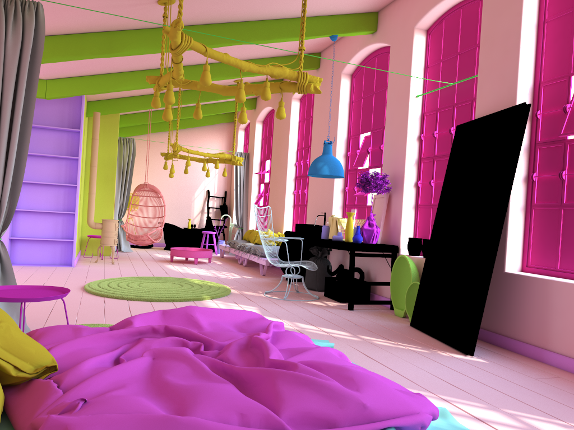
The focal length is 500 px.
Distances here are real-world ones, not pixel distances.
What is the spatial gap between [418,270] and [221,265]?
5.23 m

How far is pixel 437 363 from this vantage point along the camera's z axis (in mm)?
3959

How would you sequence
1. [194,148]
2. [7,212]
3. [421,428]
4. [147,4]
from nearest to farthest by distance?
[421,428], [7,212], [147,4], [194,148]

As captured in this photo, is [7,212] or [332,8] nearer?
[7,212]

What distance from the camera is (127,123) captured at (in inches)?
464

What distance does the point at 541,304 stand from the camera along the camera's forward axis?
424 centimetres

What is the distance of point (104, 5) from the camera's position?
5.15 metres

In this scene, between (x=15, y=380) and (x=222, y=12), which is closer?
(x=15, y=380)

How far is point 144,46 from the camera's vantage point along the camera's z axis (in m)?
6.07

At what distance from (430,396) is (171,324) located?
170 centimetres

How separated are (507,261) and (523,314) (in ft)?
1.70

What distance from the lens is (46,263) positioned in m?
8.53

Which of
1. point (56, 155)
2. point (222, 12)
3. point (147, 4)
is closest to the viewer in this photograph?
point (147, 4)

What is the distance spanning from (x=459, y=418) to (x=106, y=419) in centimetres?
207

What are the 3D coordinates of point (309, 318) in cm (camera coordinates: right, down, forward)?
(24, 106, 539)

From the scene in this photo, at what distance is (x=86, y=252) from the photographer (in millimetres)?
10575

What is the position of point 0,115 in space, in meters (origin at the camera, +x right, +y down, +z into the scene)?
(-2.35, -0.86, 4.07)

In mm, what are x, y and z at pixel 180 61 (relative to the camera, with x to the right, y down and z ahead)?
(-921, -1383, 4308)

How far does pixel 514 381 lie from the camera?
361 cm

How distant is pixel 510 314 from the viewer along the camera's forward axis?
455 cm

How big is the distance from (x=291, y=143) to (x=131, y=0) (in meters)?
5.59

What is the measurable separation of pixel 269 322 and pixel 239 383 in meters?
1.14

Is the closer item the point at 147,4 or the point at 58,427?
the point at 58,427
